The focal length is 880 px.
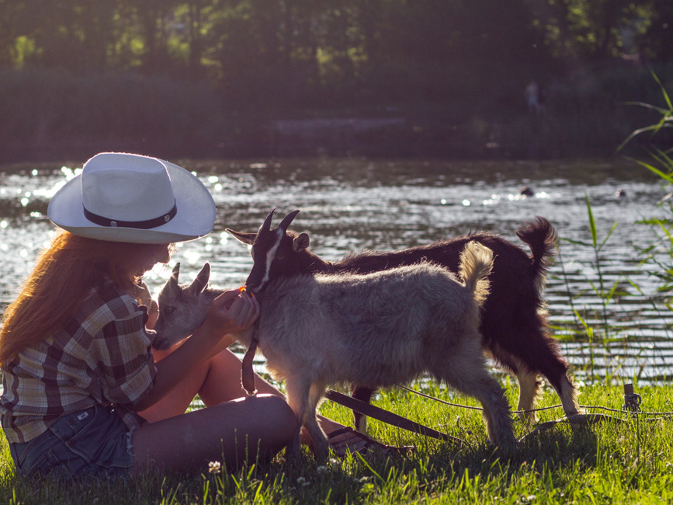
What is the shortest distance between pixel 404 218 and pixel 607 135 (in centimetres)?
2072

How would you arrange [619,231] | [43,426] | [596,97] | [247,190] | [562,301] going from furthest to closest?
1. [596,97]
2. [247,190]
3. [619,231]
4. [562,301]
5. [43,426]

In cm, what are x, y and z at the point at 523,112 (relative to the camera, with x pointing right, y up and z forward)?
(935, 701, 4469)

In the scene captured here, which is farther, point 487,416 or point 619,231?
point 619,231

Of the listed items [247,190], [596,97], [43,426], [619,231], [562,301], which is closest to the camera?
[43,426]

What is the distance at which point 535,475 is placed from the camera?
376cm

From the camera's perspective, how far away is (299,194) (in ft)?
74.9

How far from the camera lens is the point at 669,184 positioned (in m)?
22.0

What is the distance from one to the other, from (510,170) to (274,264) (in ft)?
78.1

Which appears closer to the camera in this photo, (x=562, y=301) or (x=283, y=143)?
(x=562, y=301)

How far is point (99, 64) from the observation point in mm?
49475

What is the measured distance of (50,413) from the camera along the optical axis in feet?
12.2

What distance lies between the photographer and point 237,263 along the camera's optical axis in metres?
14.2

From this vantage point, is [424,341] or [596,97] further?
[596,97]

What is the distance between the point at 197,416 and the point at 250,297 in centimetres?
63

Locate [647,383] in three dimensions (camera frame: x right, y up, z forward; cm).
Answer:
(258, -108, 740)

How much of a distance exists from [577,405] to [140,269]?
8.63 ft

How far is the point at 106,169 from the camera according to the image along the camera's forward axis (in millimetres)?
3794

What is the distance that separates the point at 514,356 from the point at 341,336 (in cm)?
119

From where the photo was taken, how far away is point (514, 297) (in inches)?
191

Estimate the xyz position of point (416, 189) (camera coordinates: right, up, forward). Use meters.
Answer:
(2.10, 1.64, 23.37)

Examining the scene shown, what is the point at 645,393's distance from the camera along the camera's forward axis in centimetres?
578

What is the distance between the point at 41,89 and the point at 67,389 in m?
33.7
